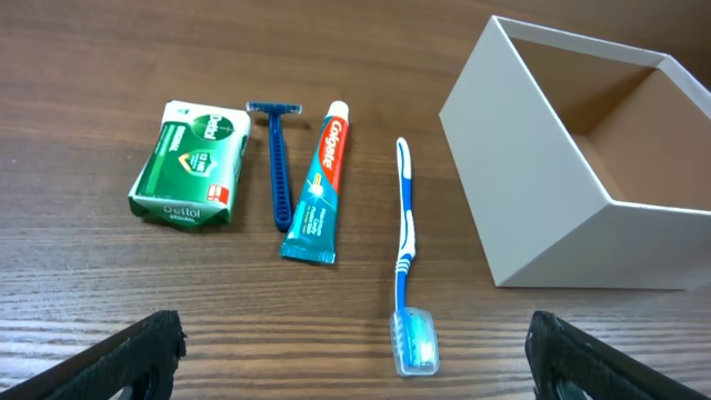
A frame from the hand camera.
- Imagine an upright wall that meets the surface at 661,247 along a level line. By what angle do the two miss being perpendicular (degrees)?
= 86
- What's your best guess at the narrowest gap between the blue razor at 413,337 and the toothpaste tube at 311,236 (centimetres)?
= 3.9
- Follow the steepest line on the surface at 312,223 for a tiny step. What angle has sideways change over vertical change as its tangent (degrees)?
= 82
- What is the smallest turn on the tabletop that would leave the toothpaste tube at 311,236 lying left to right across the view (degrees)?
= 88
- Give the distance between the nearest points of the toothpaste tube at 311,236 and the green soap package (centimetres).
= 3.4
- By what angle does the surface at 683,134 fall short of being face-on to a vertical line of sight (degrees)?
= 89
